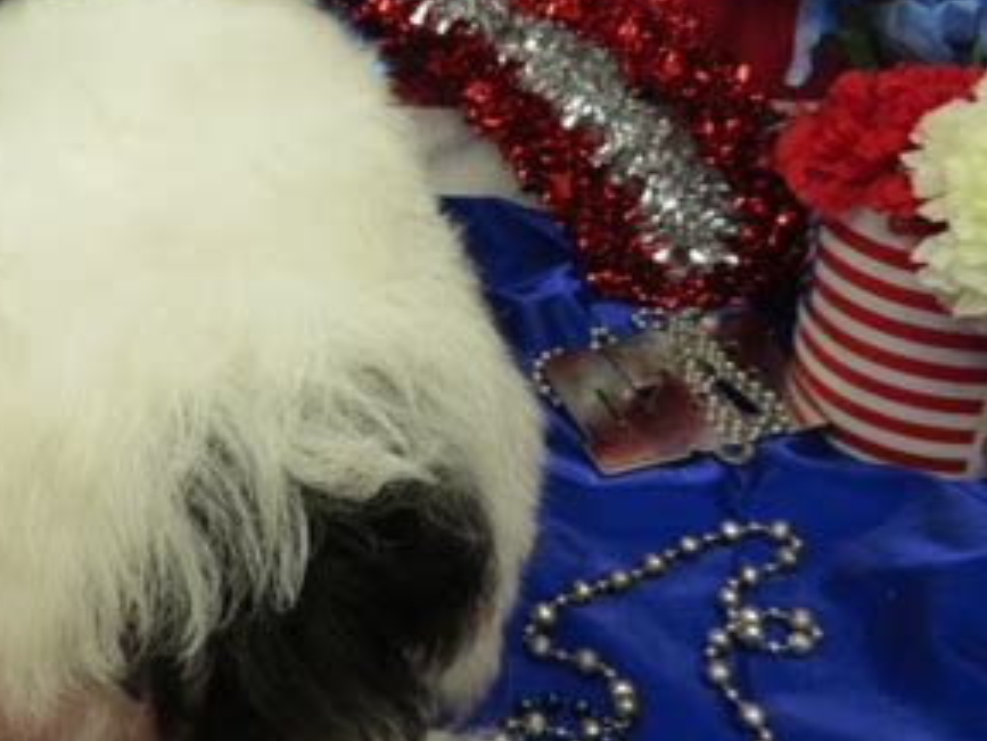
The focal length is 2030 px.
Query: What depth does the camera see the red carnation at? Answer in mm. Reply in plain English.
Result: The camera is 706 mm from the red carnation.
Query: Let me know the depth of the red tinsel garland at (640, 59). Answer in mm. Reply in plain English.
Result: It's about 803 mm away.
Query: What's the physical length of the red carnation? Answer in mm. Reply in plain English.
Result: 78 mm, roughly.
